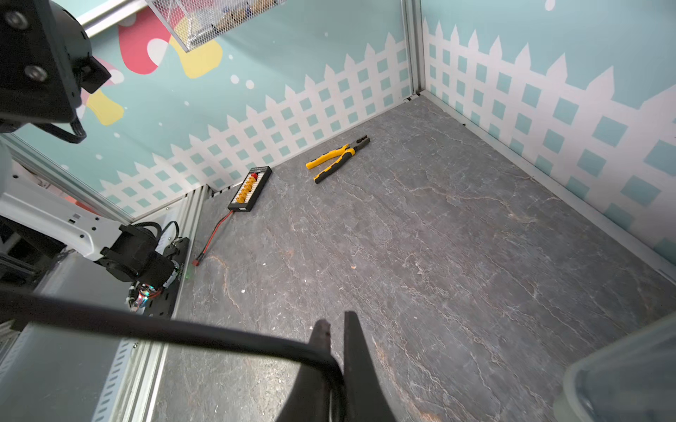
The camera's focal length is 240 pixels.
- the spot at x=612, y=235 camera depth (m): 0.31
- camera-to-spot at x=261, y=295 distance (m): 0.44
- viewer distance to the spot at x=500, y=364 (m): 0.27
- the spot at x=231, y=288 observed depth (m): 0.47
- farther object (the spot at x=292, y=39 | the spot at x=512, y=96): spot at x=292, y=39
